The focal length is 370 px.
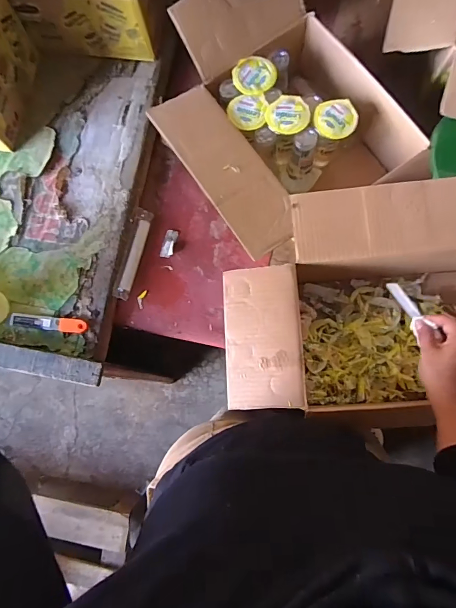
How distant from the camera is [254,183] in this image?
639 mm

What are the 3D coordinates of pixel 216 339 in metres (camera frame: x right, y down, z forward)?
(-0.023, 0.072, 0.723)

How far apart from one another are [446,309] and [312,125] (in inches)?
16.21

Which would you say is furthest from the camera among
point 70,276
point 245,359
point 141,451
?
point 141,451

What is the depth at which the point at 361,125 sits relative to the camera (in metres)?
0.747

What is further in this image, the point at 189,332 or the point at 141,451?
the point at 141,451

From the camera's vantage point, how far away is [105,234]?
0.747m

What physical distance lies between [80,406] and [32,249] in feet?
2.623

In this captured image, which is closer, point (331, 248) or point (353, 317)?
point (331, 248)

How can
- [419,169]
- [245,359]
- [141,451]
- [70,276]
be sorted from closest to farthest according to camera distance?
[245,359]
[419,169]
[70,276]
[141,451]

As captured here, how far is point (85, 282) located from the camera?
727 mm

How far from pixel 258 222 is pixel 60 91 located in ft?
2.022

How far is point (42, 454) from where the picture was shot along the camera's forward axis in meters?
1.334

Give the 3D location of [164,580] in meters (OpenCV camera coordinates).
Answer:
(-0.036, 0.158, 0.201)

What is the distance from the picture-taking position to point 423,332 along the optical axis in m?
0.552

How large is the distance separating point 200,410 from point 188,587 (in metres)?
1.187

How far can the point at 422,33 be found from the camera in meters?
0.686

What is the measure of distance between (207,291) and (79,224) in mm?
291

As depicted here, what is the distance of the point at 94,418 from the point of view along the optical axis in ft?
4.432

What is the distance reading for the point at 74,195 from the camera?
2.511 ft

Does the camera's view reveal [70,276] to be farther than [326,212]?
Yes

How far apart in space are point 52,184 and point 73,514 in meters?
1.077

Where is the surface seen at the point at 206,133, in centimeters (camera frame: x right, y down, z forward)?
(-3.8, -28.6, 65.0)
